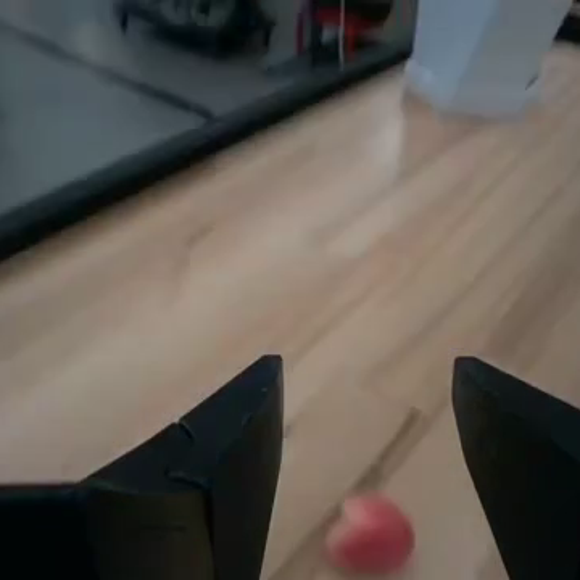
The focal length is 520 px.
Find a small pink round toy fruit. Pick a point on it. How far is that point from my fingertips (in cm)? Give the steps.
Where the fingertips would meet: at (371, 386), depth ≈ 11.0 cm
Small pink round toy fruit: at (371, 538), depth ≈ 18.1 cm
Forward = object depth - fingertip depth = 18.1 - 11.0 = 7.1 cm
Right of the fingertips ≈ 0.7 cm
Down from the fingertips ≈ 6.6 cm
Distance = sqrt(forward^2 + right^2 + down^2) = sqrt(7.1^2 + 0.7^2 + 6.6^2) = 9.7 cm
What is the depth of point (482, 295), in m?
0.30
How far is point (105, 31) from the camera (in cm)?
331.3
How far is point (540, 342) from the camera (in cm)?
27.2
